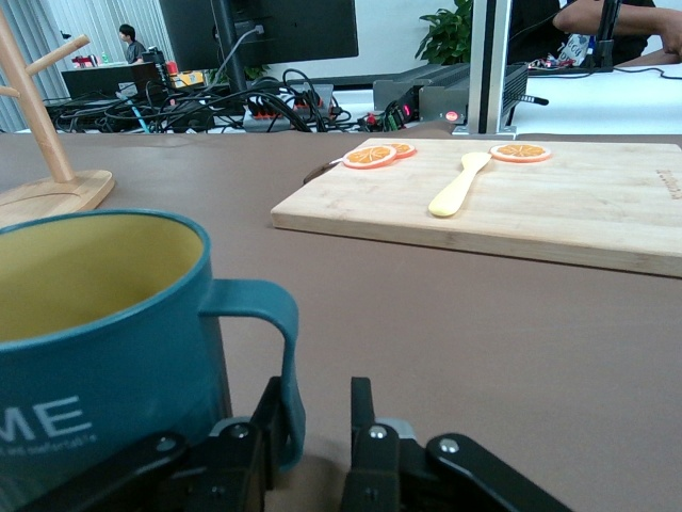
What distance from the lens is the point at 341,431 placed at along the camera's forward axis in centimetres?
17.6

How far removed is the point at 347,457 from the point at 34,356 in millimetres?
120

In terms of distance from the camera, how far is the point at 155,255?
0.149 m

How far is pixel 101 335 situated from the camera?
89 mm

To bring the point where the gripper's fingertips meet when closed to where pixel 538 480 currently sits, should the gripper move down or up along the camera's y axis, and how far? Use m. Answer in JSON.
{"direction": "down", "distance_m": 0.018}

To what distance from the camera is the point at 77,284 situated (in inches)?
6.08

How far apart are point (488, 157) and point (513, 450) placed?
30.4 cm

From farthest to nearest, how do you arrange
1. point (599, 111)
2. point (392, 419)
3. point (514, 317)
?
point (599, 111)
point (514, 317)
point (392, 419)

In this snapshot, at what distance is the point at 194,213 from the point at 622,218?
1.197 ft

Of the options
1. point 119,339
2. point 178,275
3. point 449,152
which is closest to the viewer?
point 119,339

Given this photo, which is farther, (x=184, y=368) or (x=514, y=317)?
(x=514, y=317)

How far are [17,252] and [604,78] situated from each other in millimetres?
1084

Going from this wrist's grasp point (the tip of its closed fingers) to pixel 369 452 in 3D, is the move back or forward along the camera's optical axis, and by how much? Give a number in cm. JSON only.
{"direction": "back", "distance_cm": 5.3}

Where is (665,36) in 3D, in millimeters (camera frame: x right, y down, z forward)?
(942, -656, 1208)

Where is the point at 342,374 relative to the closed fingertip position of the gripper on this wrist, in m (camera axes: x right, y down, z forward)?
(0.009, -0.006, 0.040)

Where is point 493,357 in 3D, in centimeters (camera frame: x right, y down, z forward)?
(7.4, 4.8, 20.5)

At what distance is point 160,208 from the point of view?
43.5cm

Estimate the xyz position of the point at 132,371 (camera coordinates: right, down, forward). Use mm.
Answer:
(-50, 26, 97)

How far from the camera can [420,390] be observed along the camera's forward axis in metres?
0.191

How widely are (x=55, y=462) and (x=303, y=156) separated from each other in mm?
490

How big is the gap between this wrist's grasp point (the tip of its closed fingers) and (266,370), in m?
0.057

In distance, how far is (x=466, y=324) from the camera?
0.229 meters

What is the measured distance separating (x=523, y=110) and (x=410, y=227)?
51.3 centimetres

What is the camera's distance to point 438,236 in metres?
0.300

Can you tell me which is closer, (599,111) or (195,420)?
(195,420)

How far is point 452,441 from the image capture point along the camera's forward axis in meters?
0.113
